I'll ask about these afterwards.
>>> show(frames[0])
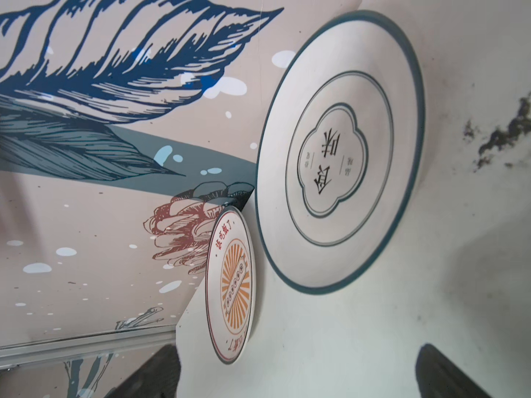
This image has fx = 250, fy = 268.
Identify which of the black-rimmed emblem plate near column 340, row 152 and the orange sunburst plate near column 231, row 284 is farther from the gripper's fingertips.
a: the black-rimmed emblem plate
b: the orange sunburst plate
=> b
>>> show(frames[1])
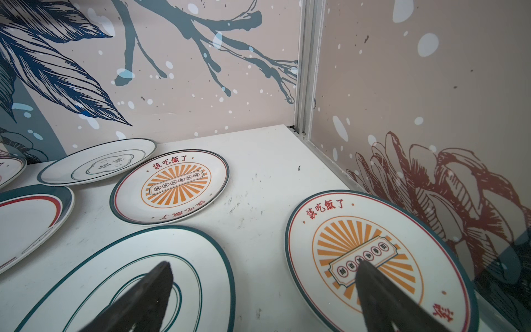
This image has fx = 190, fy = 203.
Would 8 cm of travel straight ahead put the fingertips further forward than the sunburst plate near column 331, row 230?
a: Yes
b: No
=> b
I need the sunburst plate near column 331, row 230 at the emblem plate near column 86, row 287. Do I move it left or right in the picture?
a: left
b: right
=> a
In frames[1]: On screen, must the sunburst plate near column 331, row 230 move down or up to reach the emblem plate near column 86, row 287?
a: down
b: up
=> a
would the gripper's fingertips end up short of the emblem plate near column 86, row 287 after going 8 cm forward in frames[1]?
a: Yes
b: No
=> b
